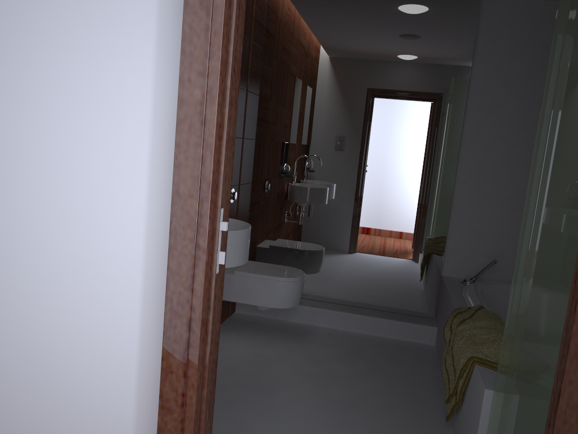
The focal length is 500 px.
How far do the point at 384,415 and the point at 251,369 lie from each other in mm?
774

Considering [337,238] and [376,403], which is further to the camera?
[337,238]

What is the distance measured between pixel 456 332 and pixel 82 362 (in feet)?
5.98

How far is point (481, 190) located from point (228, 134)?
282 cm

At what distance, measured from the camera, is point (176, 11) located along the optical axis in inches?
39.3

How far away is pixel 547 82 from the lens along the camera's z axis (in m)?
1.64

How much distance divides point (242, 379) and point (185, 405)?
1703 mm

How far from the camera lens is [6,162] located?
1121 mm

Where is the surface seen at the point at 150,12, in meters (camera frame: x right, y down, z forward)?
(-0.28, -0.41, 1.01)

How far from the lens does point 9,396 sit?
1198 mm

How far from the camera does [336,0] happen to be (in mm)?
3449

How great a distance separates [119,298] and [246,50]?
8.12 ft

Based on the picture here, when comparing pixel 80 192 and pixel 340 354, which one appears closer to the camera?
pixel 80 192

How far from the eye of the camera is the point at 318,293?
3.73m

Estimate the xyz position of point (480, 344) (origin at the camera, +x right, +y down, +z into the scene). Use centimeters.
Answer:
(84, 56, 219)

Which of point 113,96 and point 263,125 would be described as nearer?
point 113,96

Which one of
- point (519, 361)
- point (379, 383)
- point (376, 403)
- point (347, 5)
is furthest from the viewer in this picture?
point (347, 5)

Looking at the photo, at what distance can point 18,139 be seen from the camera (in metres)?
1.11

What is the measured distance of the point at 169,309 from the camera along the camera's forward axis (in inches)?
40.3

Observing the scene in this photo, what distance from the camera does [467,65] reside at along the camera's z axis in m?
3.33

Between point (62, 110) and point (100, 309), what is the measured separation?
44 cm

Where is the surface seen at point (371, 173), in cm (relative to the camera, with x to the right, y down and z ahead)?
(59, -31, 354)

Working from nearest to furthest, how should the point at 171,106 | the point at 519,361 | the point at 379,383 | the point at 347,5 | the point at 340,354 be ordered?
the point at 171,106 < the point at 519,361 < the point at 379,383 < the point at 340,354 < the point at 347,5
